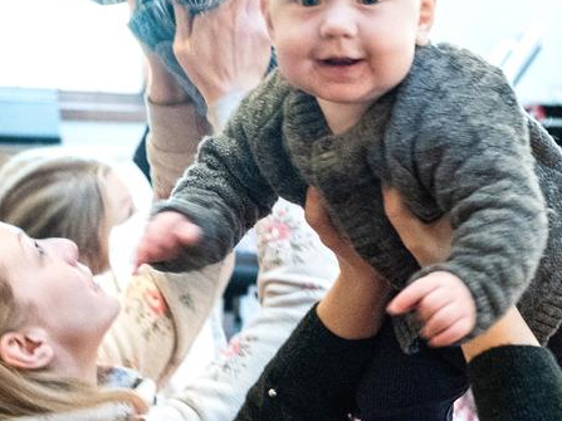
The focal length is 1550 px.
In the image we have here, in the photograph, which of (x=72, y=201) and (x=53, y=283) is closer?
(x=53, y=283)

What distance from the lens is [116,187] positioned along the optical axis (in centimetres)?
259

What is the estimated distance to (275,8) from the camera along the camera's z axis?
136cm

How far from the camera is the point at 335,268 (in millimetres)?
1932

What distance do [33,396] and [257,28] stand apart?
0.62 metres

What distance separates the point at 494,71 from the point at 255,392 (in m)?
0.37

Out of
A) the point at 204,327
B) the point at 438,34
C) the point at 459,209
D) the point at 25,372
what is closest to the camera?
the point at 459,209

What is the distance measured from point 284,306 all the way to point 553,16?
6.20 metres

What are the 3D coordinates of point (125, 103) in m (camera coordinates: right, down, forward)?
(-0.78, -0.53, 7.75)

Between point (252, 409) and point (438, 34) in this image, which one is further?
point (438, 34)

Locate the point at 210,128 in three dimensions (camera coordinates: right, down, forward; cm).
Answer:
(-10, -12, 231)

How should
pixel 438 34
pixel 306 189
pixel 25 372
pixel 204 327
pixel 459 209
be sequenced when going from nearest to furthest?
pixel 459 209
pixel 306 189
pixel 25 372
pixel 204 327
pixel 438 34

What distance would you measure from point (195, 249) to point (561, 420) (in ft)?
1.35

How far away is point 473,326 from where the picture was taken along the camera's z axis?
1.10 m

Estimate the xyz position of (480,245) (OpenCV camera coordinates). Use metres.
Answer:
(0.15, 0.03, 1.17)

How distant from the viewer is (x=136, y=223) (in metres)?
2.79

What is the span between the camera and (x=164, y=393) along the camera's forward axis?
2.45 metres

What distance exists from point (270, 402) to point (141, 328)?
34.3 inches

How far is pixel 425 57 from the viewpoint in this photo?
1378 mm

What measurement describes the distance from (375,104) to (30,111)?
599 cm

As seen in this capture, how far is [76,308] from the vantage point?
187cm

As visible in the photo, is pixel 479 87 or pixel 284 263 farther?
pixel 284 263

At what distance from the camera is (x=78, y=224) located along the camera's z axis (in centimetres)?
254
